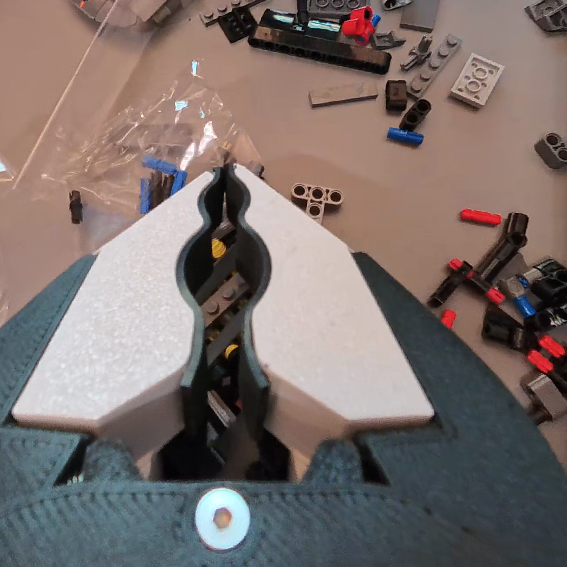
Of the surface at (337,128) and the surface at (279,357), the more distant from the viewpoint is the surface at (337,128).
Of the surface at (369,156) and the surface at (372,460), the more distant from the viewpoint is the surface at (369,156).
Of the surface at (382,36) and the surface at (506,392), the more distant from the viewpoint is the surface at (382,36).
The distance of the surface at (369,156) from the surface at (279,357) is about 15.4 centimeters.
The distance from the camera to the surface at (547,76) is 21.5 centimeters.
The 3D distance between the surface at (506,392) and the surface at (337,128) comes to 16.0 centimeters.
